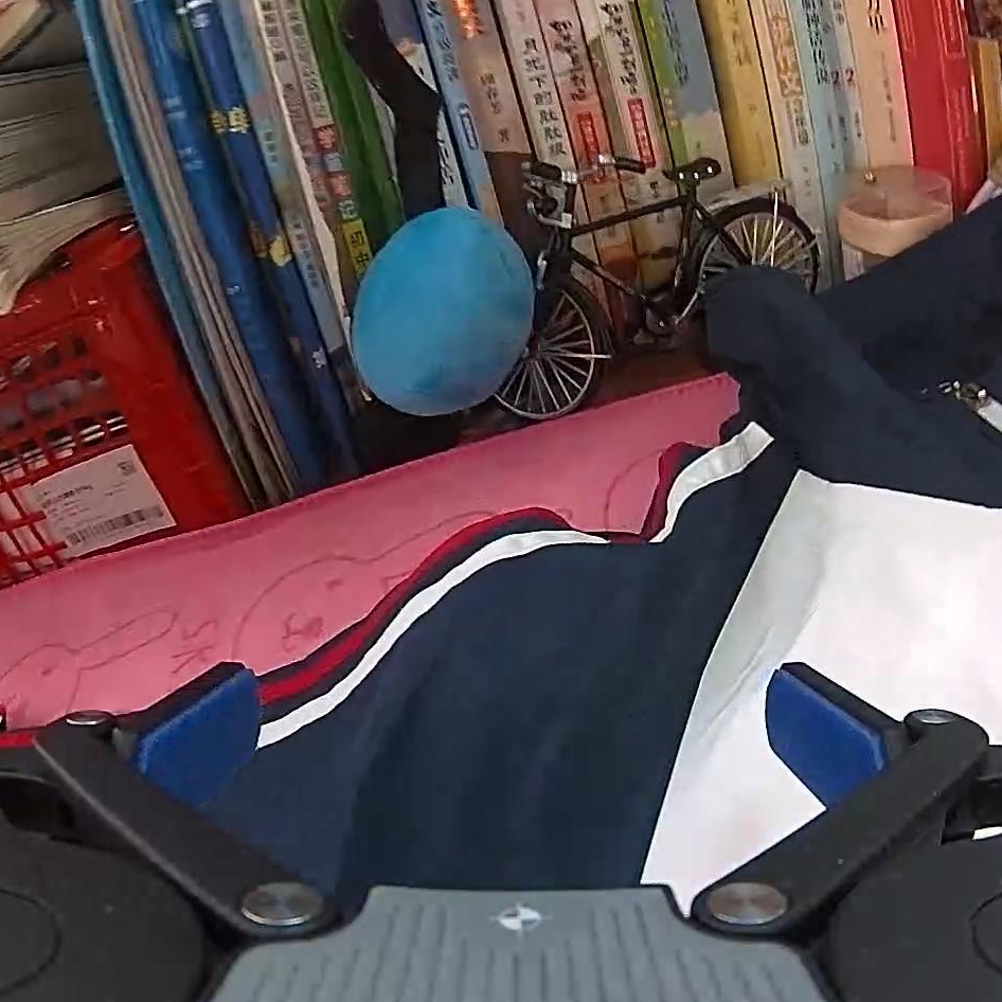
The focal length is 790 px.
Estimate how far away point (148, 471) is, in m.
0.30
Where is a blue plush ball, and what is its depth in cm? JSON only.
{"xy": [442, 322], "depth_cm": 27.1}
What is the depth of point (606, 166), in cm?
31.0
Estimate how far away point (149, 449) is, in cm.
29.9
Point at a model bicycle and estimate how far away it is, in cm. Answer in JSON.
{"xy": [735, 232], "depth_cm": 32.3}
